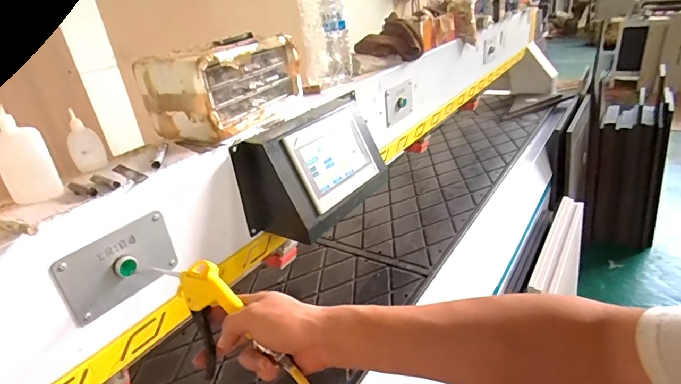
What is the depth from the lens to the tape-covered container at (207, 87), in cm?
77.4
